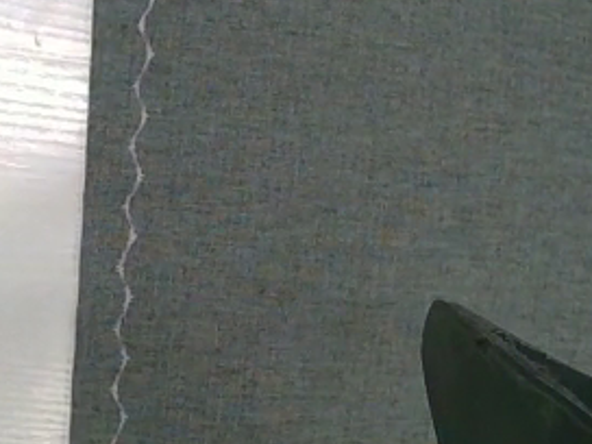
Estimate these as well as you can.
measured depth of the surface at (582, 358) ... 37.5 cm
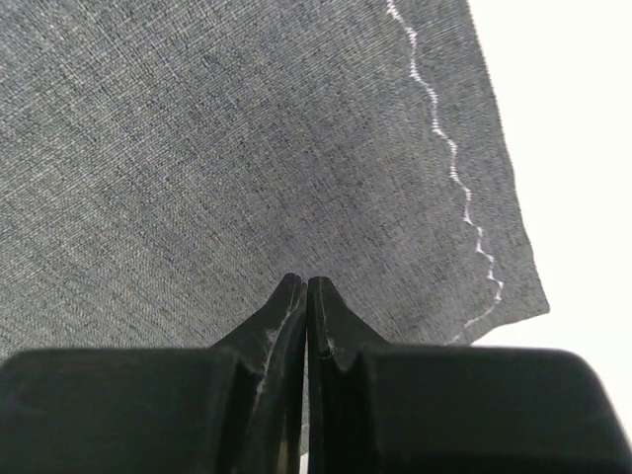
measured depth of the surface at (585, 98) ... 15.0 cm
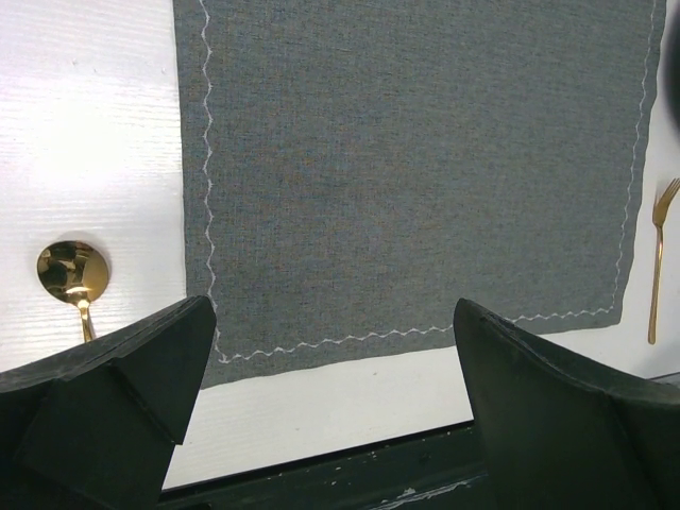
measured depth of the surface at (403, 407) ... 40.0 cm
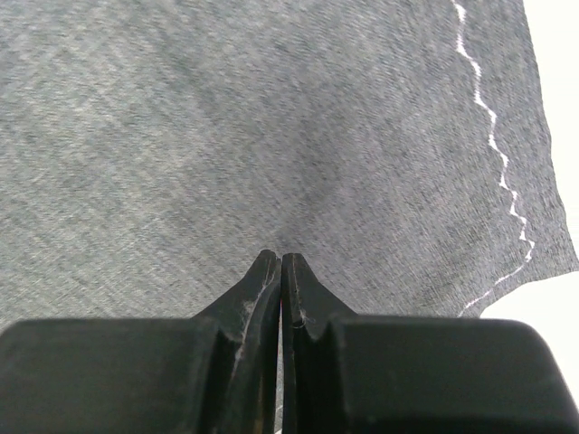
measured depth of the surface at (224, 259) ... 16.7 cm
